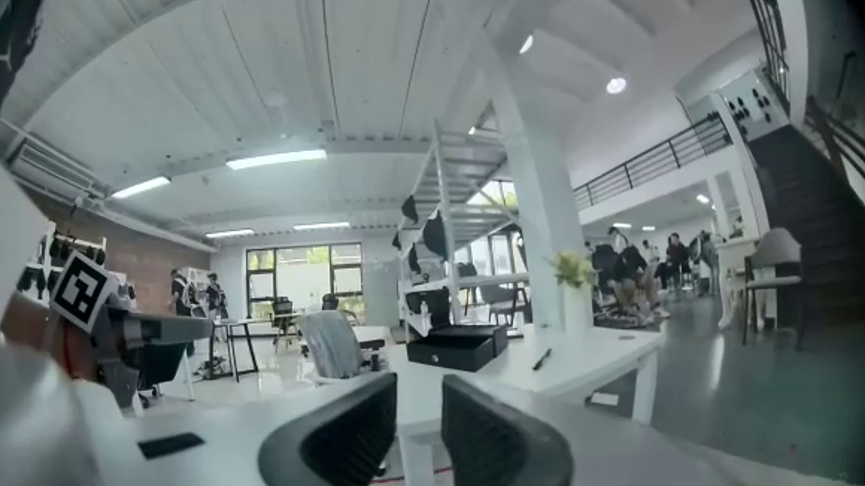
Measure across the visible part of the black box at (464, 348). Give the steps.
True span ≈ 29.2 cm
Opposite edges: (407, 348), (503, 348)
Apparent span = 503 - 407 = 96 px
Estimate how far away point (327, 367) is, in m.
1.146
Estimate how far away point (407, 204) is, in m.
1.920
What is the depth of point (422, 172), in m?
1.610
